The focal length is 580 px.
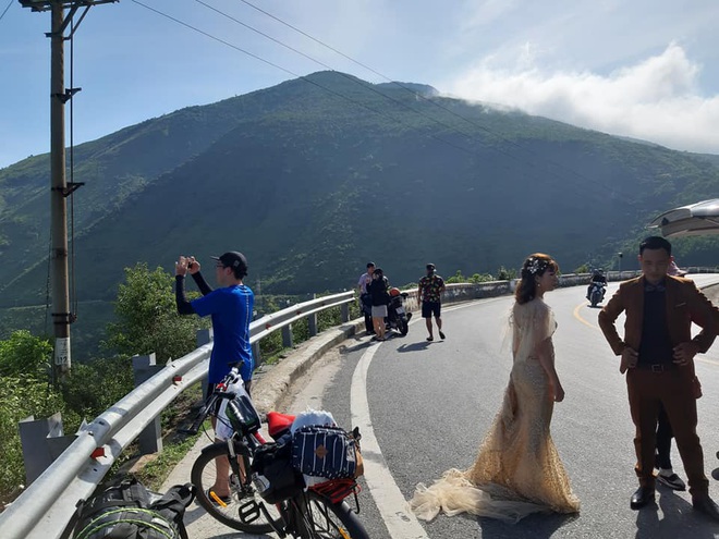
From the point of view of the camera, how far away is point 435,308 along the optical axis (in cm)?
1276

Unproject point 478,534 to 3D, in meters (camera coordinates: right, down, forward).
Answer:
(0.71, 1.58, 3.48)

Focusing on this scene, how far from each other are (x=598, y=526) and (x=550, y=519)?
28 cm

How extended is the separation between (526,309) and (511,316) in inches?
9.7

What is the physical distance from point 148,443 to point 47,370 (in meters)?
9.03

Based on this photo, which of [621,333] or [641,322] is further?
[621,333]

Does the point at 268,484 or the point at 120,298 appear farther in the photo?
the point at 120,298

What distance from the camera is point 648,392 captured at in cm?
404

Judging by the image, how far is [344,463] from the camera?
2.69 m

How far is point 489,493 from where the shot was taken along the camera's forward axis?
395 centimetres

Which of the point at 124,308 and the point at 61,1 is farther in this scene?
the point at 124,308

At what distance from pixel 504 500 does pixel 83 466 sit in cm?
260

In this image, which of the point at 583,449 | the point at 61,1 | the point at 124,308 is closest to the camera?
the point at 583,449

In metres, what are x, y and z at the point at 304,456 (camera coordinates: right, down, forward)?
(-0.25, 0.86, 2.69)

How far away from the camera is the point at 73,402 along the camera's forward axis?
7.94 meters

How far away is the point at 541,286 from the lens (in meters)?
4.11

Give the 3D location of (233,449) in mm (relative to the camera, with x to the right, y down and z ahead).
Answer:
(-684, 977, 3172)

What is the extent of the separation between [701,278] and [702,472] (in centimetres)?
5265

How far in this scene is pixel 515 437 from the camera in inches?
160

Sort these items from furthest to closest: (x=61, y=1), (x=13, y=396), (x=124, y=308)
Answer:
(x=124, y=308) > (x=61, y=1) > (x=13, y=396)

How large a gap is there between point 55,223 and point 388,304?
717 cm

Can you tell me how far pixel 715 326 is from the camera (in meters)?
3.99

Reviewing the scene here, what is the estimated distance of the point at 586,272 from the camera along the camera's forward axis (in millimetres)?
53656
